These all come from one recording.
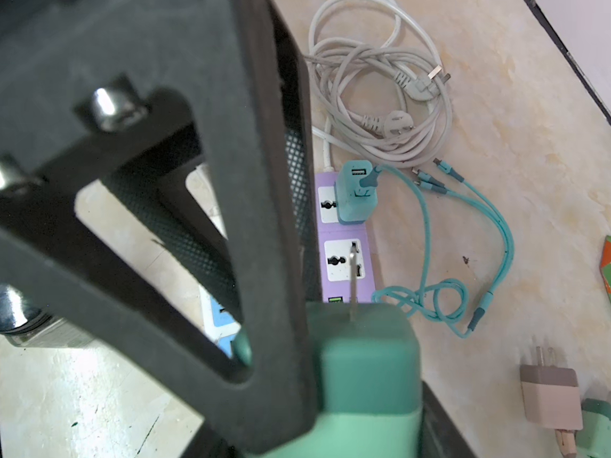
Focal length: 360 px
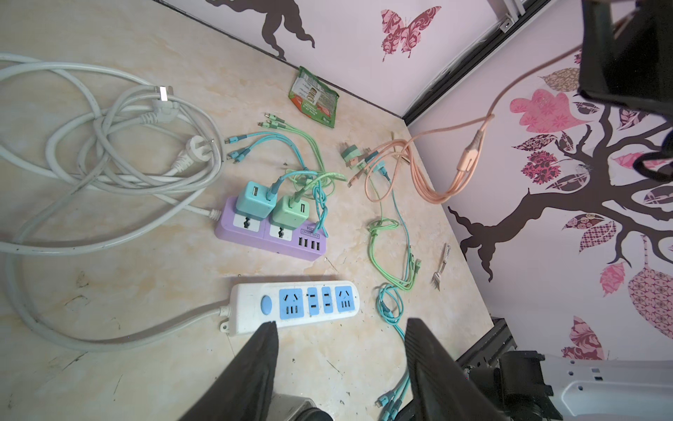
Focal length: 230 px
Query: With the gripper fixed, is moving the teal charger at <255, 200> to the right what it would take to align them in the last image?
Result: Yep
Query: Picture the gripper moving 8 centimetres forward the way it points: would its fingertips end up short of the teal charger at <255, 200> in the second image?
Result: Yep
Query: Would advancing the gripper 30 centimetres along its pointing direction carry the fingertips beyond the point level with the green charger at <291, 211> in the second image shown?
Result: Yep
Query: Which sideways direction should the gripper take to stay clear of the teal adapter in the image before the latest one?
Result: left
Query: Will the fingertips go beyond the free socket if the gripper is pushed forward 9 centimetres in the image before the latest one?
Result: Nope
